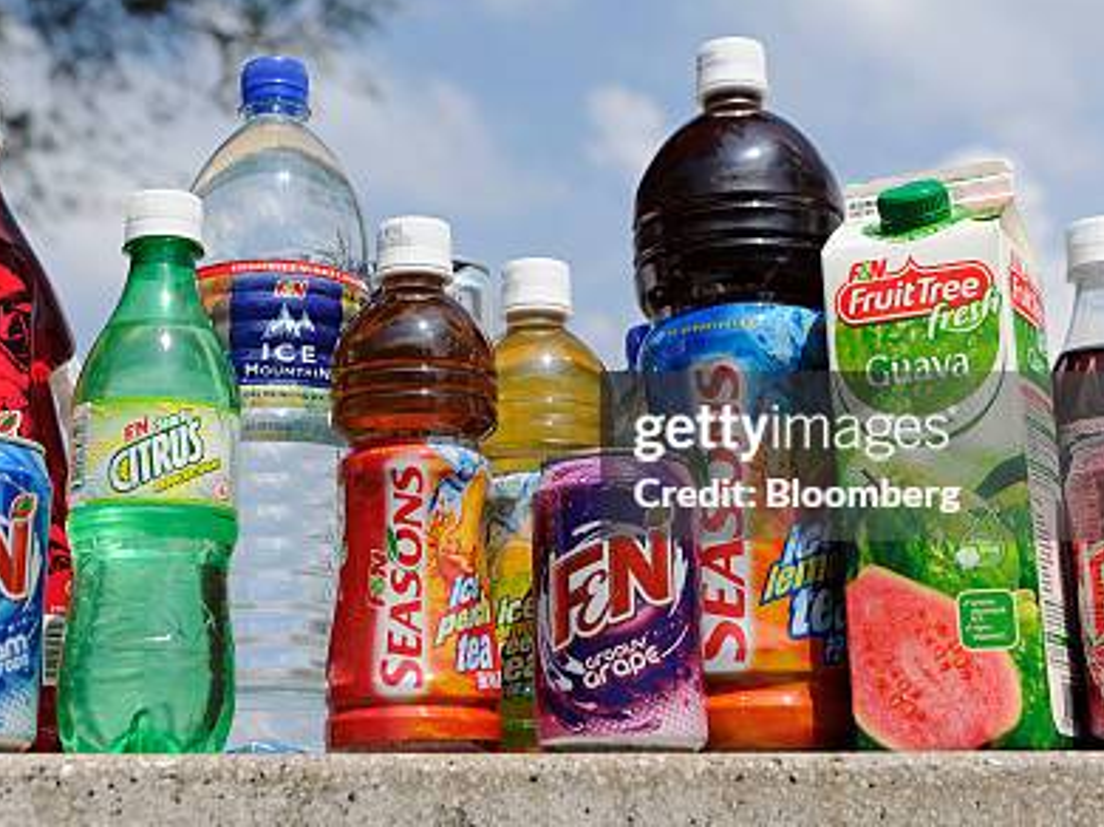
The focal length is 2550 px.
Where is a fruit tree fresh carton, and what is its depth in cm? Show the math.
Position in the image: (978, 457)
Edge pixels: (927, 174), (972, 746)
Apparent size = √((972 − 927)² + (746 − 174)²) = 574 px
Actual size ≈ 22.6 cm
Distance = focal length × actual size ÷ apparent size = 2550 × 22.6 ÷ 574 = 100.4 cm
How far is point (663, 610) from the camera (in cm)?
97.7
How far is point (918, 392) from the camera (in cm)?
101.0
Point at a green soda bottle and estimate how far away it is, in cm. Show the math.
Position in the image: (151, 508)
Edge pixels: (140, 751), (168, 191)
Apparent size = √((168 − 140)² + (751 − 191)²) = 561 px
Actual size ≈ 22.8 cm
Distance = focal length × actual size ÷ apparent size = 2550 × 22.8 ÷ 561 = 103.6 cm
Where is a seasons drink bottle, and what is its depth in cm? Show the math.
Position in the image: (748, 361)
Edge pixels: (720, 38), (777, 746)
Apparent size = √((777 − 720)² + (746 − 38)²) = 710 px
Actual size ≈ 29.7 cm
Distance = focal length × actual size ÷ apparent size = 2550 × 29.7 ÷ 710 = 106.7 cm
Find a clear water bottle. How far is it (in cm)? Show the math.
Position in the image: (284, 392)
Edge pixels: (278, 58), (284, 749)
Apparent size = √((284 − 278)² + (749 − 58)²) = 691 px
Actual size ≈ 32.8 cm
Distance = focal length × actual size ÷ apparent size = 2550 × 32.8 ÷ 691 = 121.0 cm
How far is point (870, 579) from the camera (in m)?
1.002
